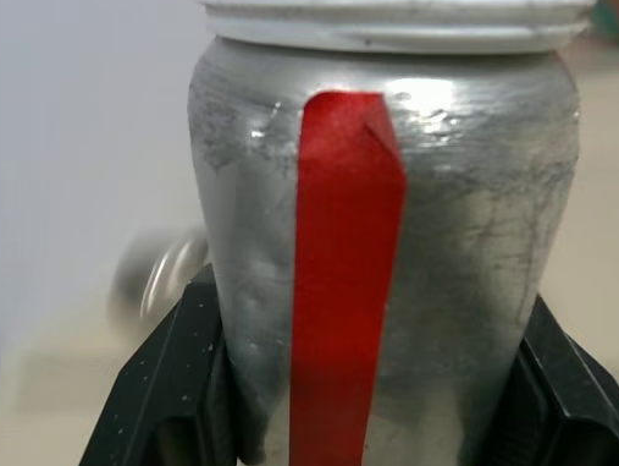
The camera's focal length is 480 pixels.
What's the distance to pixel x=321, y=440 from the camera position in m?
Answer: That's 0.065 m.
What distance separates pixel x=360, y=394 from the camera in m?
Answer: It's roughly 0.060 m from the lens.
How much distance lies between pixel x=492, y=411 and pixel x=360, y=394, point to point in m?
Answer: roughly 0.022 m
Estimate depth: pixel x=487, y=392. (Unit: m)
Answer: The depth is 0.064 m.
